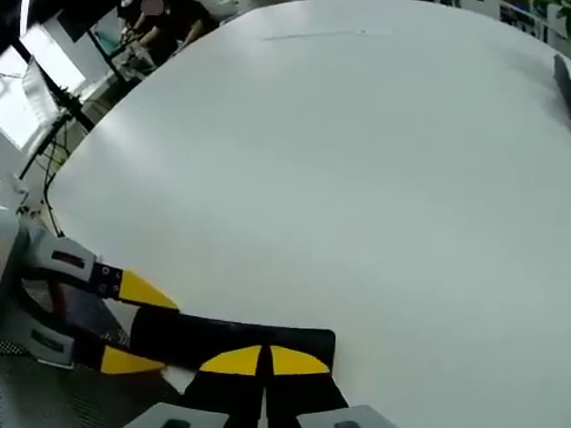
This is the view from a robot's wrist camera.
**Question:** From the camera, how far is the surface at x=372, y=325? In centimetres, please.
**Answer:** 13.2 centimetres

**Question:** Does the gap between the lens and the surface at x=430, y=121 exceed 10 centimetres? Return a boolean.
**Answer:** true

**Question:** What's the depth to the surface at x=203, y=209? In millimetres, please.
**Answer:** 221 millimetres

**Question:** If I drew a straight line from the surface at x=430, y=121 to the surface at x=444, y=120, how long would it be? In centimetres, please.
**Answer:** 1.8 centimetres

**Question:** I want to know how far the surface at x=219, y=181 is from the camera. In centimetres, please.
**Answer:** 23.6 centimetres

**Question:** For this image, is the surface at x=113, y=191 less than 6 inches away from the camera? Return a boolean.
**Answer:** false

